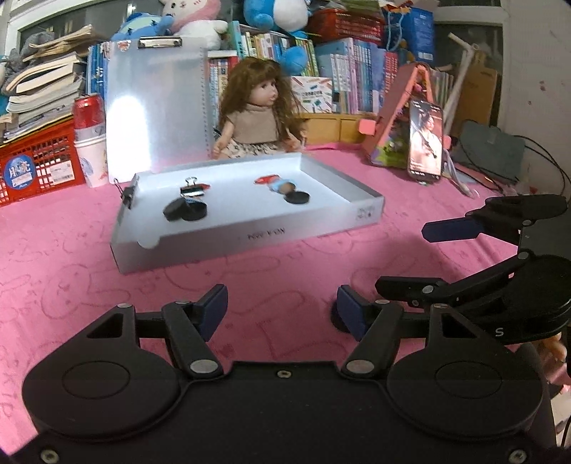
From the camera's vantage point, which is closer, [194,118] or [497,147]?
[194,118]

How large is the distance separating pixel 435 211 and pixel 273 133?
1.151 feet

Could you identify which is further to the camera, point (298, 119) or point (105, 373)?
point (298, 119)

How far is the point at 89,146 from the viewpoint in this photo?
0.386 meters

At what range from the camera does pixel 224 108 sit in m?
0.502

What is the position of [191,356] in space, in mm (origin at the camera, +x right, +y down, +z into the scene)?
(-25, 36, 63)

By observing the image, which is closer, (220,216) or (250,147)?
(220,216)

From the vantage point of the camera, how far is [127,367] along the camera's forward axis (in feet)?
0.171

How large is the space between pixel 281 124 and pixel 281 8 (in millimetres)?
339

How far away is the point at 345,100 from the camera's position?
66.4cm

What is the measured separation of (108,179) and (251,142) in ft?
1.008

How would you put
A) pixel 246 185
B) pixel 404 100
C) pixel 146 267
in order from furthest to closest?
pixel 404 100
pixel 246 185
pixel 146 267

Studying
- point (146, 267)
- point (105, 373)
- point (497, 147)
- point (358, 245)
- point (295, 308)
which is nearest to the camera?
point (105, 373)

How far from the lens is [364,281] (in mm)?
228

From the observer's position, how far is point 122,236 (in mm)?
234

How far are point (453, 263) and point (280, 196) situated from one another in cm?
24.9

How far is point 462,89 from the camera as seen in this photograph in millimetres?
649

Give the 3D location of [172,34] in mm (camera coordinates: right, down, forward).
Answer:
(-292, -498, 520)

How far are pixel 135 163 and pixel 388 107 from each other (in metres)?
0.545

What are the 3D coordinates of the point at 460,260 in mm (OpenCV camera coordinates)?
(200, 41, 253)

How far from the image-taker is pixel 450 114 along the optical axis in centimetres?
68.5

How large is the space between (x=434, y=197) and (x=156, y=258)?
43.1 cm

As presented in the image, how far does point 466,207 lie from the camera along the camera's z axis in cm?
38.5
